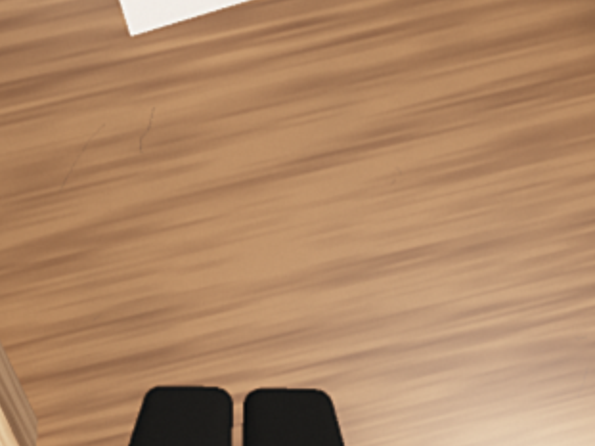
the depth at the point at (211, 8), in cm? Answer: roughly 37.7 centimeters
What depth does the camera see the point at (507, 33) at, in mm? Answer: roughly 474 millimeters
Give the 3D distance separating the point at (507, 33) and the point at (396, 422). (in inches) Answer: roughly 6.2 inches
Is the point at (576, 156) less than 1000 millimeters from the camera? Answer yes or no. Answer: yes
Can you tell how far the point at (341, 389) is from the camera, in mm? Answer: roughly 505 millimeters
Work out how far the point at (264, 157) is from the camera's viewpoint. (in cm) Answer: roughly 47.2 centimeters
